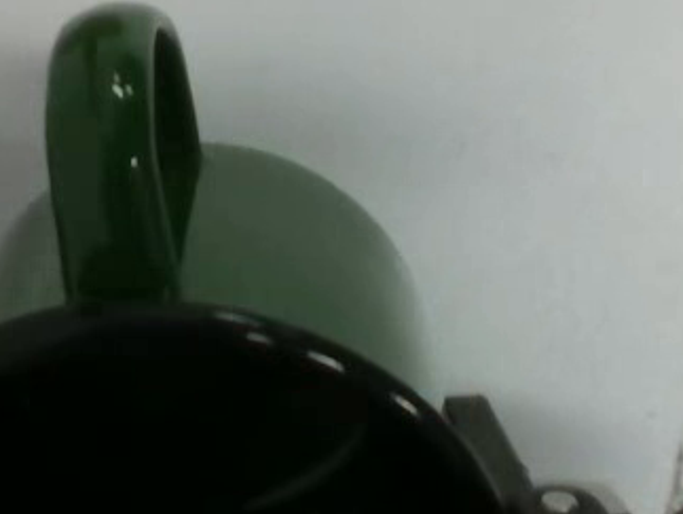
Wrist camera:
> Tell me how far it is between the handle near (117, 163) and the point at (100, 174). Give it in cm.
0.2 centimeters.
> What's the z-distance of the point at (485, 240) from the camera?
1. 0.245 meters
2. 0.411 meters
1
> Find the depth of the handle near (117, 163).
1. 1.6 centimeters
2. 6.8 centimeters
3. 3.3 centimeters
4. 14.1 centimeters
4
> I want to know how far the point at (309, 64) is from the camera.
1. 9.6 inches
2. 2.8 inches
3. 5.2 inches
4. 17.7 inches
1
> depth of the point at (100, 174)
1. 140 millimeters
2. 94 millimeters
1
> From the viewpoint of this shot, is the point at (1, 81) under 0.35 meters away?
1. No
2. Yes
2
